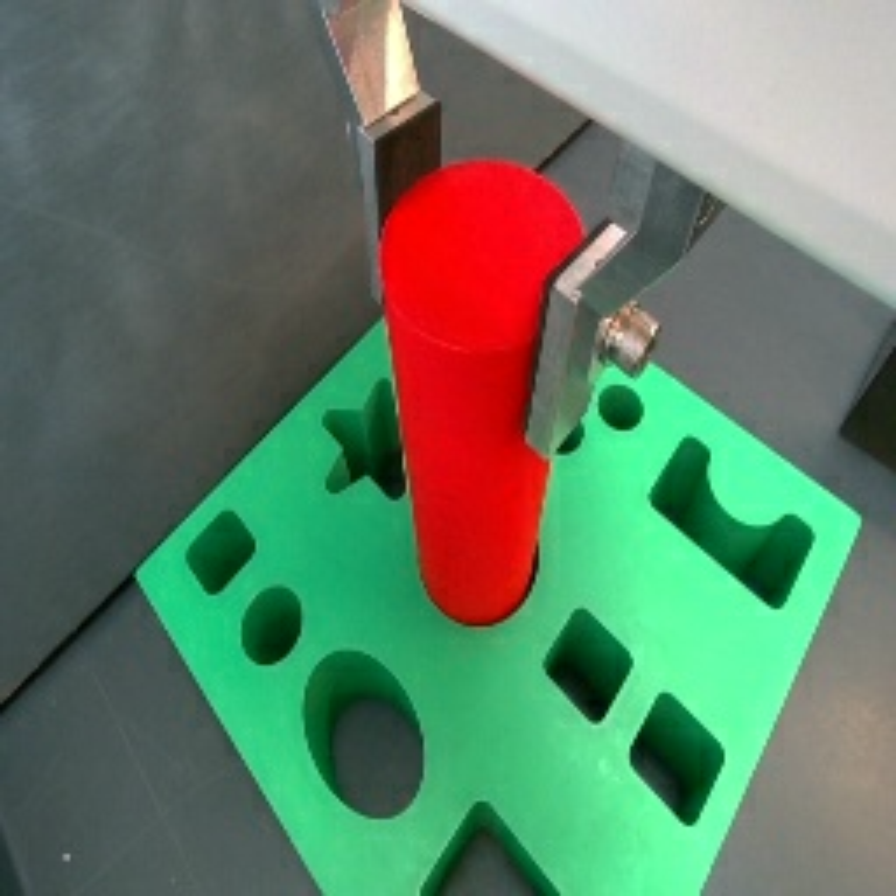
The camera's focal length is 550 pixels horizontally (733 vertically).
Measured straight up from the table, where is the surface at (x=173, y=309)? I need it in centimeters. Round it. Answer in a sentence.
It's 6 cm up.
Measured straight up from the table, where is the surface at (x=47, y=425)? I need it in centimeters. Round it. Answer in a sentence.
It's 6 cm up.
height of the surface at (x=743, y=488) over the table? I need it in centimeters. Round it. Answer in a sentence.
It's 5 cm up.
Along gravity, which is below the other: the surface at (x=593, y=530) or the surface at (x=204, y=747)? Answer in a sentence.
The surface at (x=204, y=747) is lower.
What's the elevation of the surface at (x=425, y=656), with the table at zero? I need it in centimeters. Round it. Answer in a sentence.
Its height is 5 cm.
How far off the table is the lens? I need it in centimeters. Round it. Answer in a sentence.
It's 26 cm up.
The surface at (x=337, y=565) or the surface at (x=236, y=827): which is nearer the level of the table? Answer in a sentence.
The surface at (x=236, y=827) is lower.
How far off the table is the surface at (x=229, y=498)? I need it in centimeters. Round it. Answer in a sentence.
It's 5 cm up.
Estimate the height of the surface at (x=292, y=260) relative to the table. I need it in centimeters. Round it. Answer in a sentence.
It's 5 cm up.
